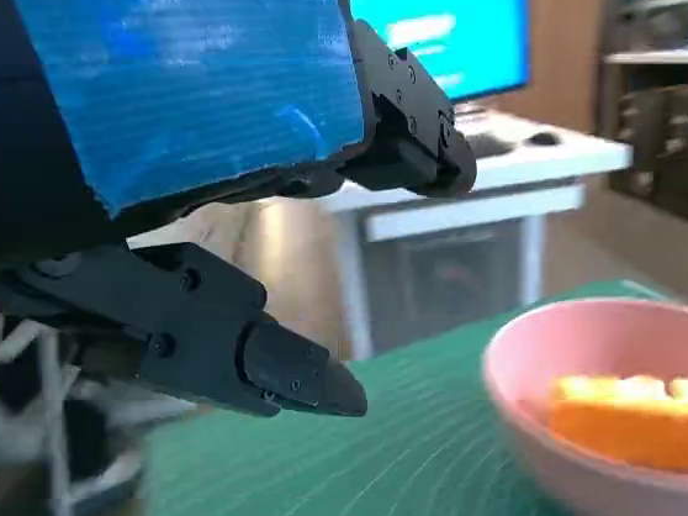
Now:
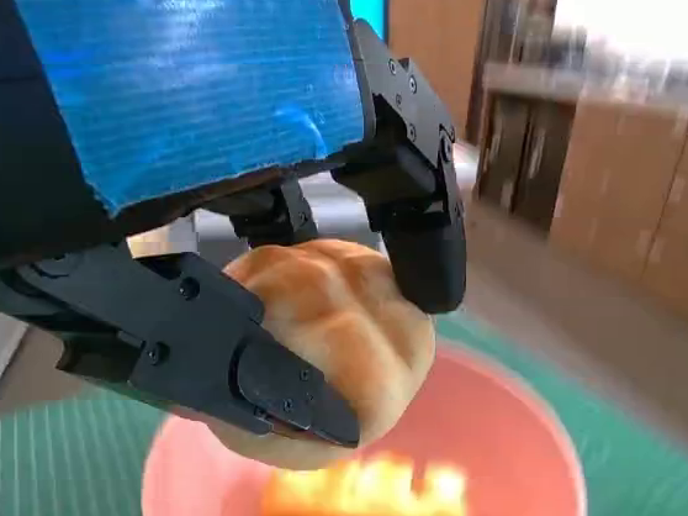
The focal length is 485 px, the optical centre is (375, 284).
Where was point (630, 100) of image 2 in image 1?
out of view
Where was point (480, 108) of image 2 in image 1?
[607, 89]
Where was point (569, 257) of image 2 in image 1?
out of view
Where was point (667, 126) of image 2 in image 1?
out of view
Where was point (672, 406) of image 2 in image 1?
out of view
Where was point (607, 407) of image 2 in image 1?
out of view
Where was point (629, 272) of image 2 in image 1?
out of view
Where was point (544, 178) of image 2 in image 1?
out of view
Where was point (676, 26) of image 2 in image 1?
out of view
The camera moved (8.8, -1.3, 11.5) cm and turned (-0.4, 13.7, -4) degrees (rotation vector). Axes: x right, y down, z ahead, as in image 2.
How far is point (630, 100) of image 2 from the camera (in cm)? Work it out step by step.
Same point in image 1: out of view, so can't triangulate
Estimated depth ≈ 201.7 cm
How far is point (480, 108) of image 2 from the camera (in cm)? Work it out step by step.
Same point in image 1: (607, 89)
Lens distortion: small
Corrected for the turn = (607, 89) rotated by (0.4, -13.7, 4) degrees = (489, 113)
Shift in x = 489 - 480 = 9 px, too small to triangulate
Estimated depth ≈ 275.8 cm
